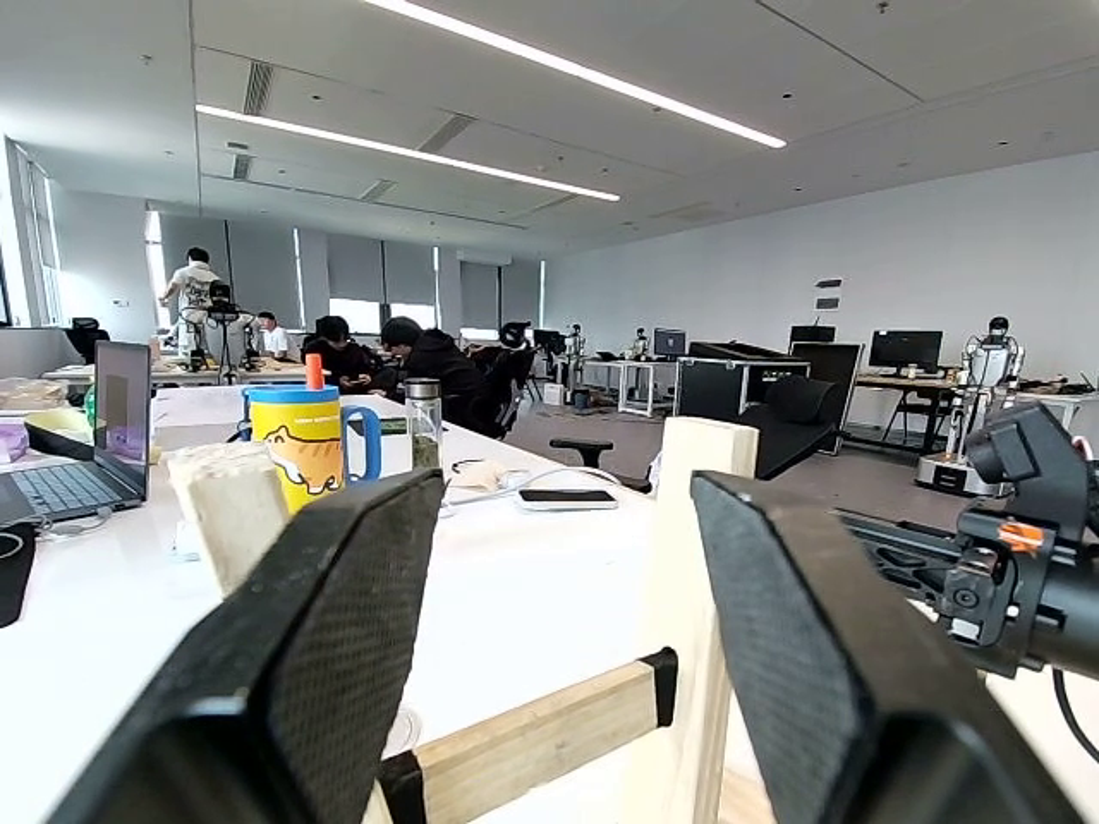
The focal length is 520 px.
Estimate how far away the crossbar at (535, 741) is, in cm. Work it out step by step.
True size ≈ 2.6 cm
Endpoints: (522, 708), (551, 780)
Size in pixels = √((551 - 522)² + (780 - 708)²) = 78 px
Depth = focal length · true size / size in pixels = 520 · 2.6 / 78 = 17.3 cm
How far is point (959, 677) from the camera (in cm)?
4.9
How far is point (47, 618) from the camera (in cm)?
47.1
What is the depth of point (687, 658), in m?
0.200
